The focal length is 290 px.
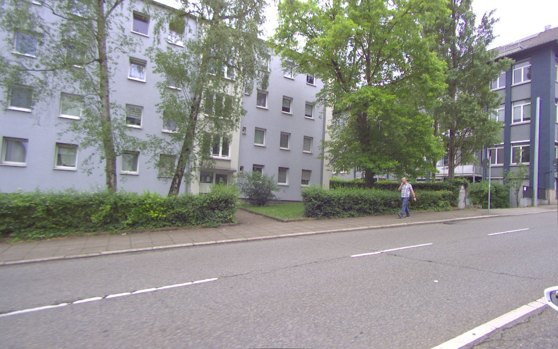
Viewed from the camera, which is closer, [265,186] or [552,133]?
[265,186]

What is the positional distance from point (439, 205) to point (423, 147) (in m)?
4.07

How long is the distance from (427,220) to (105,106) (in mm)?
13868

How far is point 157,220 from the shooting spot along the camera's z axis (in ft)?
30.5

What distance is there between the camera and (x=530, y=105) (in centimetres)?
2630

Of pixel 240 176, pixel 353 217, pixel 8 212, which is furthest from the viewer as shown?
pixel 240 176

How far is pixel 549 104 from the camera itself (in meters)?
25.9

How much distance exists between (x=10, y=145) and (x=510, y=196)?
125ft

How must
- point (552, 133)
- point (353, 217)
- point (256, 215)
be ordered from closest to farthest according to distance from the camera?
point (353, 217) → point (256, 215) → point (552, 133)

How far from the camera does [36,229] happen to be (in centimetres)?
778

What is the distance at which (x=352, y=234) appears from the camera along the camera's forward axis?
9.19 meters

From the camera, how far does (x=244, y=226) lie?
1022cm

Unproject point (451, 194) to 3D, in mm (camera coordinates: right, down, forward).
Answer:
(11030, 1078, 18485)

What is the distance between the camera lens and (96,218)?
8.46 m

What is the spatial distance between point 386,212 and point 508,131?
865 inches

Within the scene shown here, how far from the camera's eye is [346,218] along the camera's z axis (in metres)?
12.2

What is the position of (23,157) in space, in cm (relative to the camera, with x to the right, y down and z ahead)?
(-1331, -94, 1479)

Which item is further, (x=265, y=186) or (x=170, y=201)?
(x=265, y=186)

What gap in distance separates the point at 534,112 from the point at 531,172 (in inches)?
185

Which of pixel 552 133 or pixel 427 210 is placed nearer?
pixel 427 210

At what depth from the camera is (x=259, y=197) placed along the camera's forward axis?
57.9 ft

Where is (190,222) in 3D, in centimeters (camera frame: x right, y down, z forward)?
(-311, 152, 979)

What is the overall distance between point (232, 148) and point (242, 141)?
970 millimetres
